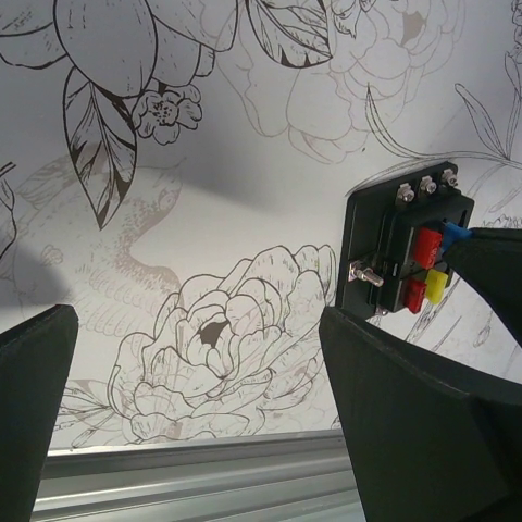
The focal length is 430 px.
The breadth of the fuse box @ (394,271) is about 4.7 centimetres.
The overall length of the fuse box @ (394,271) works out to 7.4 centimetres.
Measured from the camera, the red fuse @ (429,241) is 20.4 centimetres away.
